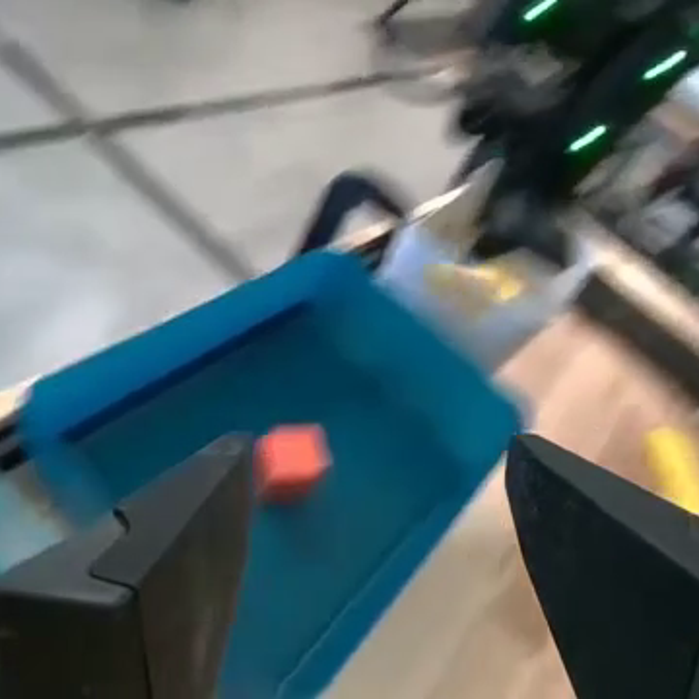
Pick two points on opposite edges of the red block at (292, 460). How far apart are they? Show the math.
Physical size ≈ 4.3 cm
Edge pixels: (292, 426), (292, 499)
Size in the image = 499 - 426 = 73 px
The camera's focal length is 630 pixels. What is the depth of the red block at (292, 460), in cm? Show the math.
Distance from the camera = focal length · physical size / size in the image = 630 · 4.3 / 73 = 37.1 cm
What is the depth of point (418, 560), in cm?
34.1
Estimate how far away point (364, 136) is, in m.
2.644
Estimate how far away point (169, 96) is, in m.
2.273
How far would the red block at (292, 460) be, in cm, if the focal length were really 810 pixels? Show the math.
Distance from the camera = focal length · physical size / size in the image = 810 · 4.3 / 73 = 47.7 cm
